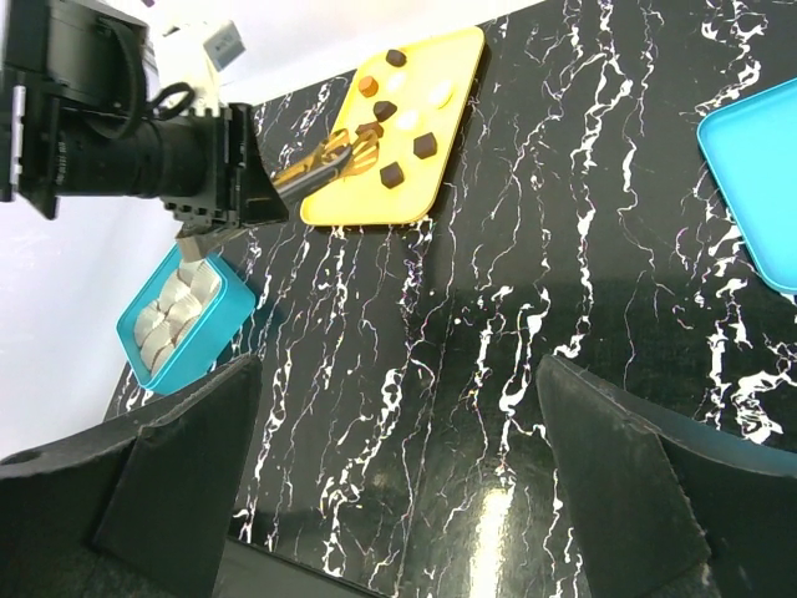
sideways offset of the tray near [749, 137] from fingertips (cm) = right: 30.0
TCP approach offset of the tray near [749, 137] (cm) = 29.4
